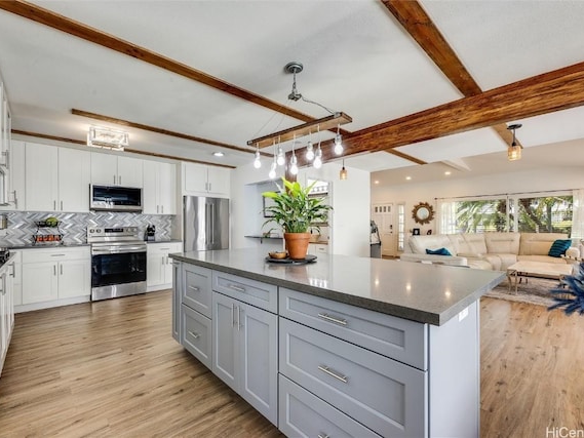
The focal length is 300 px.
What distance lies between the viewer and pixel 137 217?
519cm

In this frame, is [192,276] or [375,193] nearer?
[192,276]

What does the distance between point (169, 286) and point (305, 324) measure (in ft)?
14.4

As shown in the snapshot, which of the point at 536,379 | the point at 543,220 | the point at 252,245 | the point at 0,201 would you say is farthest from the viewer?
the point at 543,220

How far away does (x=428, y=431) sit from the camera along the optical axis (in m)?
1.02

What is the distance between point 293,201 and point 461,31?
1473mm

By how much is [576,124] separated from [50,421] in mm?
5211

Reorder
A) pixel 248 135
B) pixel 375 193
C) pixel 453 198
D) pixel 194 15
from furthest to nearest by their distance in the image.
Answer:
pixel 375 193, pixel 453 198, pixel 248 135, pixel 194 15

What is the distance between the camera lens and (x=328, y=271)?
179 cm

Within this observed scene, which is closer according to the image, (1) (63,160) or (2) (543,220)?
(1) (63,160)

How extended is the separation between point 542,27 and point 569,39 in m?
0.29

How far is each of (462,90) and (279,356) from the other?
2.55m

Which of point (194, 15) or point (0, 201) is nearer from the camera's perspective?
point (194, 15)

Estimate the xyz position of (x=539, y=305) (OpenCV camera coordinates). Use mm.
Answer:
(3406, 1187, 3984)

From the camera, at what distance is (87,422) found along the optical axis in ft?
5.94

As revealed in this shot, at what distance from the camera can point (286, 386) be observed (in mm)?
1522

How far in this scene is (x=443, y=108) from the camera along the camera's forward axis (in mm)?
2817

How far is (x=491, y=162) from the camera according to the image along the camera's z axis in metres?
6.40

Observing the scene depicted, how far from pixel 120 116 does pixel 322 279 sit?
2.90 meters

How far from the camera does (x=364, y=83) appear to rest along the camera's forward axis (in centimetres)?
240

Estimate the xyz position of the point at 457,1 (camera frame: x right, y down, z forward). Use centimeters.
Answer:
(85, -112, 151)

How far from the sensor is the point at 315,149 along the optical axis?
4303mm

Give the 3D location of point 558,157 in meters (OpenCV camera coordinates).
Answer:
(5.21, -1.20, 5.64)
